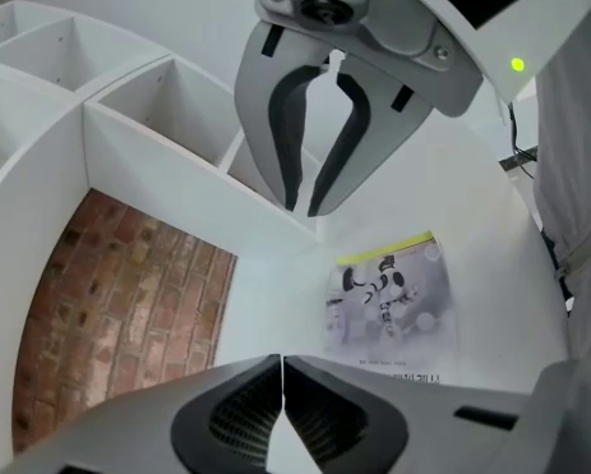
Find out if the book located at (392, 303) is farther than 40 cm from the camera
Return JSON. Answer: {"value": false}
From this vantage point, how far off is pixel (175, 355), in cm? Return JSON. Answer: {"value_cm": 38.0}
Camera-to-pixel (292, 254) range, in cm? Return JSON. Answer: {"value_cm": 43.3}
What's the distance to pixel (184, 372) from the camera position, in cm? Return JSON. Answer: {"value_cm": 37.6}
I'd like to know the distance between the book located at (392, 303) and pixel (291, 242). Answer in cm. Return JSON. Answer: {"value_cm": 23.6}
